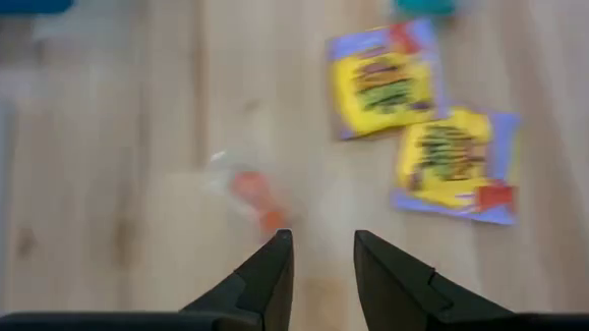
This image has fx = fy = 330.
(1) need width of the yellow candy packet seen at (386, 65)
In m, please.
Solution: 0.083 m
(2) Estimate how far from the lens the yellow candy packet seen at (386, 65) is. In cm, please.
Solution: 23.3 cm
